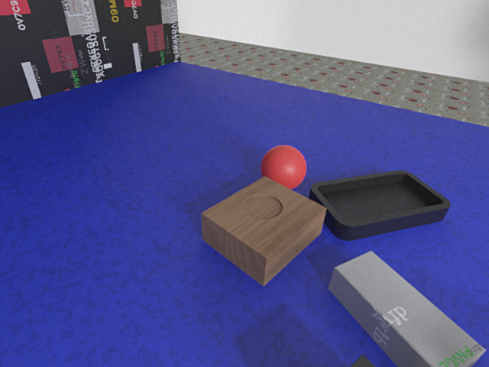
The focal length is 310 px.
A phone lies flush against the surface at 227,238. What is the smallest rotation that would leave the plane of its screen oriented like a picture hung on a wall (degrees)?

0 degrees

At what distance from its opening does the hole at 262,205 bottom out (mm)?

3 mm

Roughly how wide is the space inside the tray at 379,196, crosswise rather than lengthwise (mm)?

67 mm

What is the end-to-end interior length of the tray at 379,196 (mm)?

133 mm

